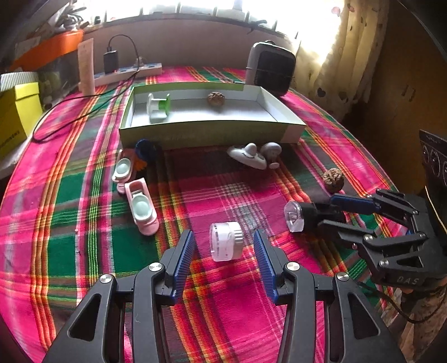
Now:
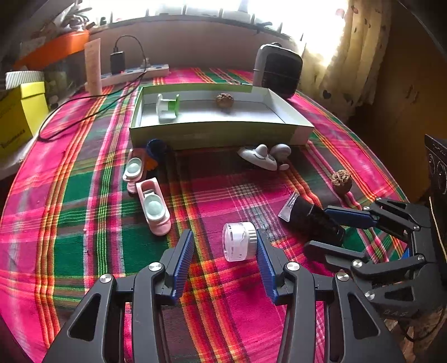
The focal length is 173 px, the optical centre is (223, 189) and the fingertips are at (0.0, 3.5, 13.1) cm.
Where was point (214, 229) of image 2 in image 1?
[201, 228]
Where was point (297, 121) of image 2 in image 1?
[290, 119]
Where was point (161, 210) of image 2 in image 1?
[148, 211]
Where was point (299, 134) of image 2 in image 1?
[290, 132]
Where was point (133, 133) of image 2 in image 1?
[123, 133]
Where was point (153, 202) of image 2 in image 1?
[141, 202]
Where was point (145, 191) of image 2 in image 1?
[133, 191]
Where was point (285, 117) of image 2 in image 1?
[278, 115]
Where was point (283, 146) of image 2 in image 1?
[274, 144]
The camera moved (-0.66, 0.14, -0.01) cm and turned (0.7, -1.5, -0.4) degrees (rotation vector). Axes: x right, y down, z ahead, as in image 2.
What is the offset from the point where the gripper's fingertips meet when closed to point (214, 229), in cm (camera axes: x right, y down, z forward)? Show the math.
Same point in image 1: (201, 228)
Lens distortion: small
Without the rotation = (201, 228) rotated by (-0.7, 1.5, 0.4) degrees = (205, 230)
Shift in x = 205 − 214 = -9 px, too small to triangulate
Estimated depth ≈ 13.5 cm
Right of the camera = (x − centre x) × depth / focal length = (214 − 223) × 13.5 / 173 = -0.7 cm
Down from the camera = (y − centre y) × depth / focal length = (229 − 189) × 13.5 / 173 = 3.1 cm
Offset = (right, down, depth) − fingertips = (-0.7, 3.1, 13.5) − (0.0, 3.5, 13.1) = (-0.7, -0.4, 0.4) cm
Would the fingertips close on that exact spot? maybe
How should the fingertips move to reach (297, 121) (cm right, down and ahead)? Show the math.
Same point in image 1: (290, 119)
Lens distortion: too large to triangulate
Estimated depth ≈ 24.5 cm
Right of the camera ≈ 12.0 cm
Down from the camera ≈ -11.0 cm
Offset = (right, down, depth) − fingertips = (12.0, -11.0, 24.5) − (0.0, 3.5, 13.1) = (12.0, -14.5, 11.4) cm
Would the fingertips close on that exact spot? no
